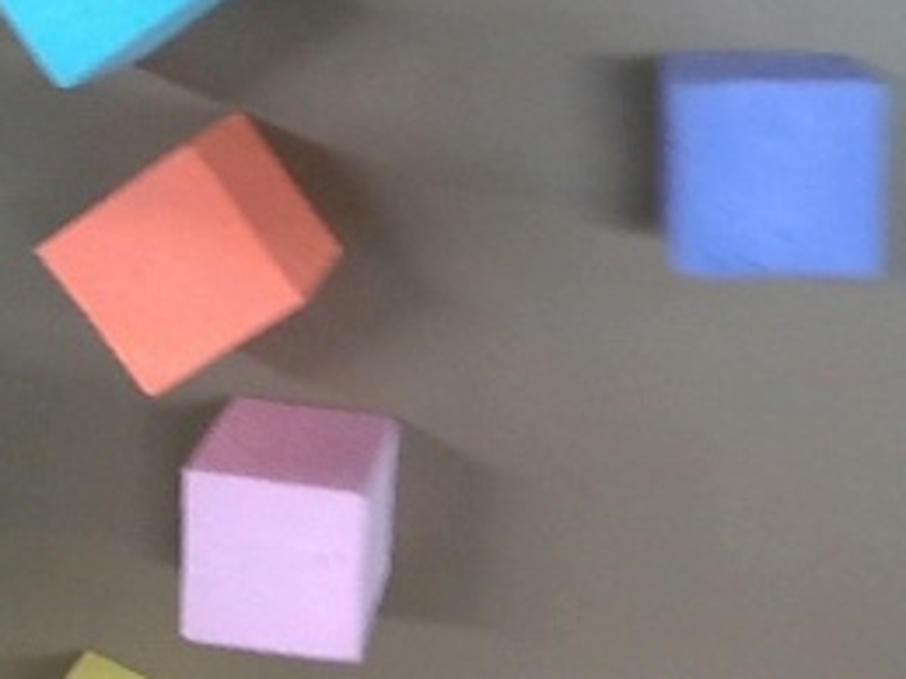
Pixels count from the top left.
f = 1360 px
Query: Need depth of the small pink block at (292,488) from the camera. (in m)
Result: Around 0.432 meters.
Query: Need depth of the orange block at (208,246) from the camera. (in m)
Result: Around 0.412 meters.
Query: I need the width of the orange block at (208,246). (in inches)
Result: Best guess: 3.0 inches.
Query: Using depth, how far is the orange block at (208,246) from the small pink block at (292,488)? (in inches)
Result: I get 3.3 inches.
